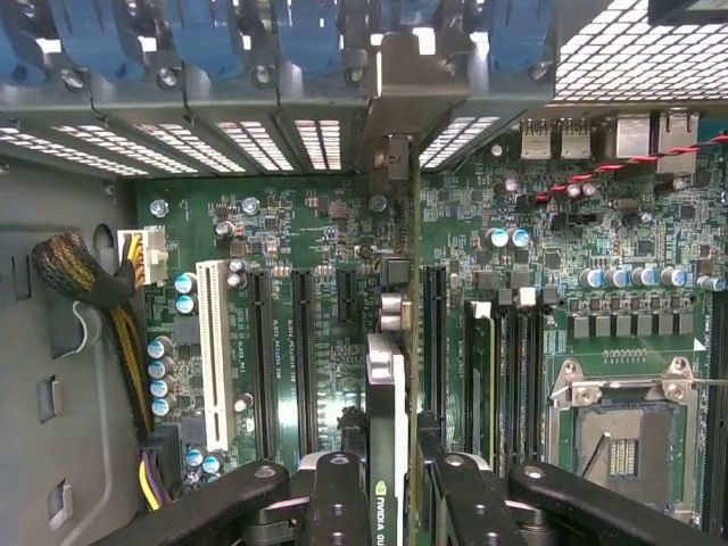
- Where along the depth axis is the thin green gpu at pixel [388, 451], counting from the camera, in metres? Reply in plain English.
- Looking through the camera, the thin green gpu at pixel [388, 451] is about 0.131 metres away.
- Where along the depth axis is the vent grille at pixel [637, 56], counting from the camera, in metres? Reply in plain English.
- Looking through the camera, the vent grille at pixel [637, 56] is about 0.131 metres away.
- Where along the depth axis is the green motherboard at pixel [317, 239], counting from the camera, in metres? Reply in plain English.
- Looking through the camera, the green motherboard at pixel [317, 239] is about 0.210 metres away.
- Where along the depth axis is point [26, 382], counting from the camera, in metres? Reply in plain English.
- Looking through the camera, point [26, 382] is about 0.143 metres away.
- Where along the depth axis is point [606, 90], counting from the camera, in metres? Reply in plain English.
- Looking through the camera, point [606, 90] is about 0.161 metres away.
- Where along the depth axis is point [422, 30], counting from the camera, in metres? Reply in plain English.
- Looking through the camera, point [422, 30] is about 0.094 metres away.
